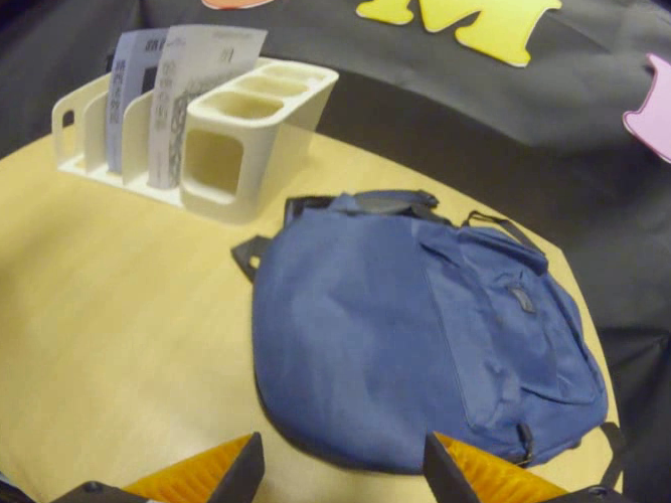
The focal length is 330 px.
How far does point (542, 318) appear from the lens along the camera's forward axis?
1.130ft

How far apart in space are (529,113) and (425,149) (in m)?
0.255

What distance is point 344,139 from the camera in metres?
0.736

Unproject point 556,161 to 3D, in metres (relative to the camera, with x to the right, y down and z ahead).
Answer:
(0.466, -0.255, 0.586)

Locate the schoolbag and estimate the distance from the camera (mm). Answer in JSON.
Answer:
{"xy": [408, 333], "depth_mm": 253}

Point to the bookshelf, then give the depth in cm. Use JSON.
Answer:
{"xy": [226, 147], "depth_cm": 34.6}

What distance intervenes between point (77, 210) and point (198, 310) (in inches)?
10.13

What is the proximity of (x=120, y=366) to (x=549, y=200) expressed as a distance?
0.831 metres

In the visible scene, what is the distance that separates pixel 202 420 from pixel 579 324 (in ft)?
1.410

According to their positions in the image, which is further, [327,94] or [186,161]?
[327,94]

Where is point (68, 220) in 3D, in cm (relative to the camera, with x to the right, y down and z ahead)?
(-33.0, -7.0, 31.7)

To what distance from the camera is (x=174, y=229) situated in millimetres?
362

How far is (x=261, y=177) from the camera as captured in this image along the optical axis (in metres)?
0.371

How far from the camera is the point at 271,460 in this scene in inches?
7.28

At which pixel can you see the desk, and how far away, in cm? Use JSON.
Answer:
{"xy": [87, 333], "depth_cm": 21.9}

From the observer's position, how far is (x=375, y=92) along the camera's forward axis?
0.639m

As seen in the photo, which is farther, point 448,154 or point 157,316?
point 448,154

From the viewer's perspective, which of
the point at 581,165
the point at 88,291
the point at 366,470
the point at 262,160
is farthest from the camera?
the point at 581,165

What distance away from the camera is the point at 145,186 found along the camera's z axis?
40.3cm

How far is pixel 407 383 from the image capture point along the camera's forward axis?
21.8 cm
